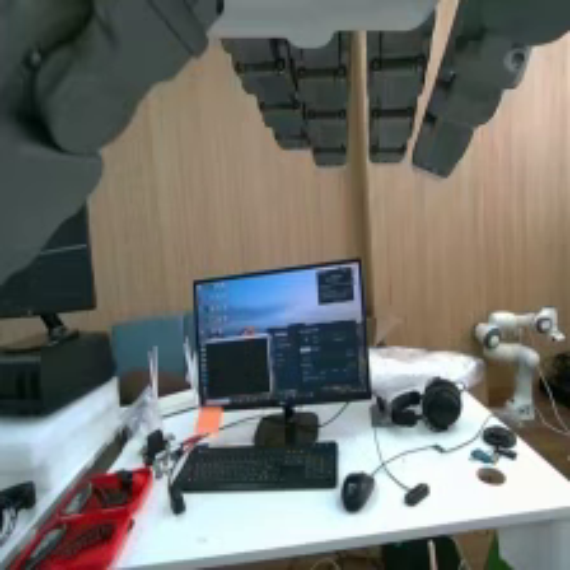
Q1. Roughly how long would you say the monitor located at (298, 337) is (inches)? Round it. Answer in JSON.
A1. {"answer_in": 21}

